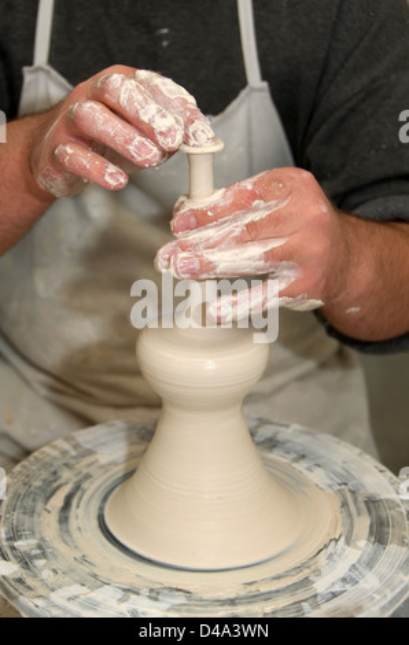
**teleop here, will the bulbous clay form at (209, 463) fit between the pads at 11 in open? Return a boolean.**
true

